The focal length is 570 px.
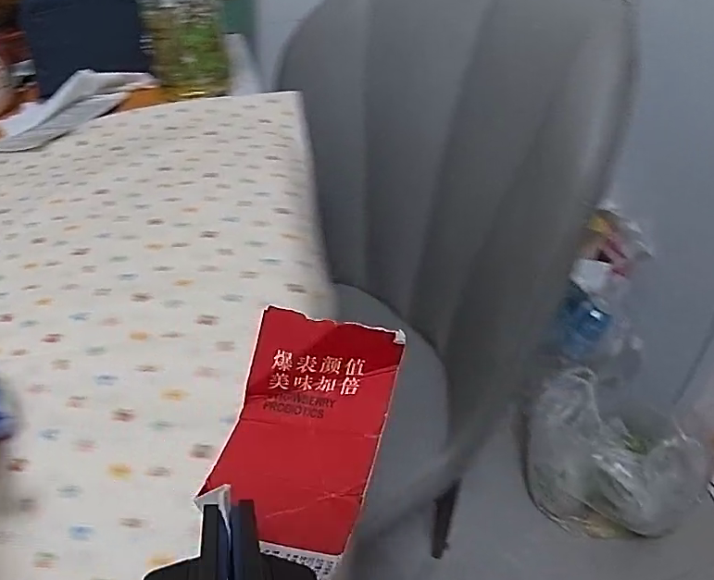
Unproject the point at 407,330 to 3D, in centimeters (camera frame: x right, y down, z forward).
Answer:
(6.7, 5.2, 74.5)

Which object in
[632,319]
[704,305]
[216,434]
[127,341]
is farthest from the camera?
[632,319]

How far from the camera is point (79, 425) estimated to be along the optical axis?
0.238 meters

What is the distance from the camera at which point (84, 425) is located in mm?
238

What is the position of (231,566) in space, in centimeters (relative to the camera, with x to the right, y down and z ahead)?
(-2.1, 5.0, 9.2)

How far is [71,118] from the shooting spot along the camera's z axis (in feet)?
1.855

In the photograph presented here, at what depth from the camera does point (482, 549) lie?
94.4 centimetres

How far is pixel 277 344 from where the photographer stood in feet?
0.563

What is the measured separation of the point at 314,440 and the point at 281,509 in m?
0.023

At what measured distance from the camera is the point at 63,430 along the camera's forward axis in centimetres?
23.5

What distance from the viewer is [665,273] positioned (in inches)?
39.76

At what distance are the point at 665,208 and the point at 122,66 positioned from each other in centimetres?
95.2

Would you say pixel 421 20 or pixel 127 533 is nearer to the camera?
pixel 127 533

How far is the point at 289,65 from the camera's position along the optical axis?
2.336ft

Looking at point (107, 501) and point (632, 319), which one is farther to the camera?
point (632, 319)

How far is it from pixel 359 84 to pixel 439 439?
0.437m

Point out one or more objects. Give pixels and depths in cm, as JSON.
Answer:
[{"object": "grey chair", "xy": [452, 126], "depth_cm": 63.8}, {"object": "torn red carton", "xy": [313, 422], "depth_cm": 16.8}]

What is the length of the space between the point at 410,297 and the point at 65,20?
1.847 ft
